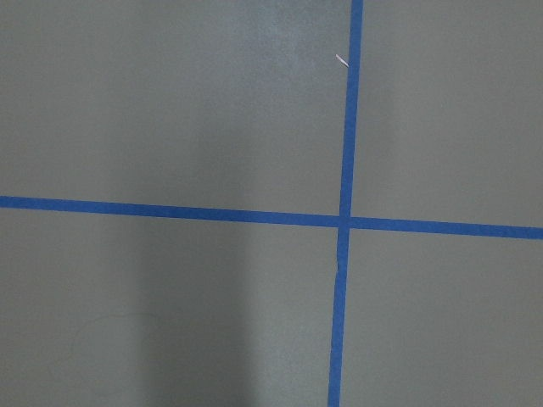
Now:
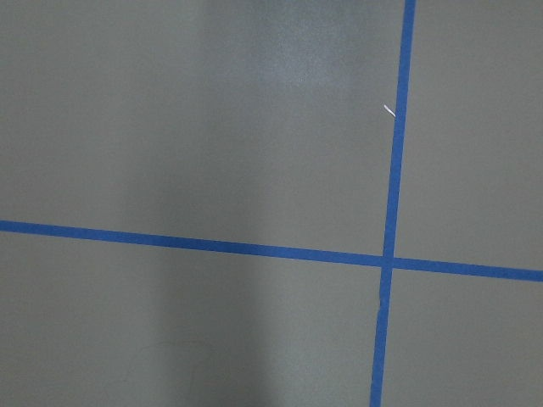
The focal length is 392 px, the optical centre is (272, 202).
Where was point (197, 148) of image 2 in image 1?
[138, 108]
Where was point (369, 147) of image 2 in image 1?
[322, 100]
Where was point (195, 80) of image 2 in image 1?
[133, 34]
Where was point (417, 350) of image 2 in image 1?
[377, 313]
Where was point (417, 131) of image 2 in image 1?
[372, 81]
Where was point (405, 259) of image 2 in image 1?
[361, 218]
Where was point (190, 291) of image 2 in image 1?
[136, 260]
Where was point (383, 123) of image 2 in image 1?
[337, 74]
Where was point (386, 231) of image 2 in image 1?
[342, 189]
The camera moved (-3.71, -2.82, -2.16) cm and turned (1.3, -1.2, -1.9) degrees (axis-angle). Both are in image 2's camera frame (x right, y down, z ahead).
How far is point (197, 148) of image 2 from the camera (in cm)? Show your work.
Match in image 1: (138, 108)
Lens distortion: small
With the camera's turn undone = (138, 108) rotated by (-1.3, 1.2, 1.9) degrees = (151, 114)
Disparity in x = 151 - 197 = -46 px
Pixels from centre = 151 - 272 = -121 px
Depth = (focal length * move right - pixels from centre * move ahead) / disparity = (392 * (-3.71) - (-121) * (-2.16)) / (-46) = (-1454.32 - 261.36) / (-46) = -1715.68 / (-46) = 37.3 cm
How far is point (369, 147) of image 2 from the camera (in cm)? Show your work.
Match in image 1: (322, 100)
Lens distortion: small
With the camera's turn undone = (322, 100) rotated by (-1.3, 1.2, 1.9) degrees = (333, 111)
Disparity in x = 333 - 369 = -36 px
Pixels from centre = 333 - 272 = 61 px
Depth = (focal length * move right - pixels from centre * move ahead) / disparity = (392 * (-3.71) - 61 * (-2.16)) / (-36) = (-1454.32 - (-131.76)) / (-36) = -1322.56 / (-36) = 36.7 cm
